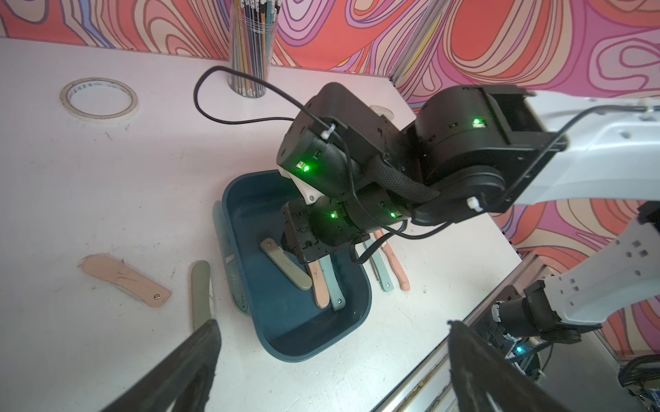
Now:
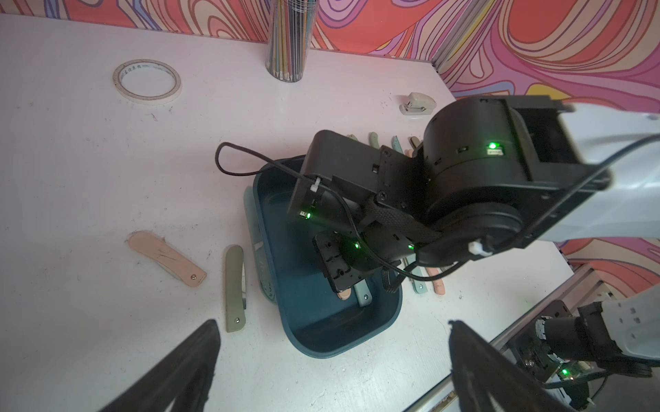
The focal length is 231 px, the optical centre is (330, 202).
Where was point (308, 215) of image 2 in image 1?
moved
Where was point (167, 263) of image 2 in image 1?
[127, 286]
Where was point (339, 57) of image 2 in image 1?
[301, 73]
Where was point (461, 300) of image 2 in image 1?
[425, 294]
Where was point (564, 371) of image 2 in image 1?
[518, 348]
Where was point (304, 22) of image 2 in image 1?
[263, 41]
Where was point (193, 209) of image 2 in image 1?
[154, 228]
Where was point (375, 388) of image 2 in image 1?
[349, 387]
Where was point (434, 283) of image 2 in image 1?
[400, 280]
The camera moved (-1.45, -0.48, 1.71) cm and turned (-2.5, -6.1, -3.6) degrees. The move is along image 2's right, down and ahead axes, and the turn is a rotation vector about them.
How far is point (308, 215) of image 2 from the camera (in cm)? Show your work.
Same point in image 1: it moved, so can't triangulate
Depth ≈ 17.8 cm
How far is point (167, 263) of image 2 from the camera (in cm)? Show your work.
Same point in image 1: (127, 286)
Lens distortion: small
Corrected for the turn = (127, 286) rotated by (2.5, 6.1, 3.6) degrees = (165, 258)
Shift in y = 258 - 263 = -5 px, too small to triangulate
Depth ≈ 28.1 cm
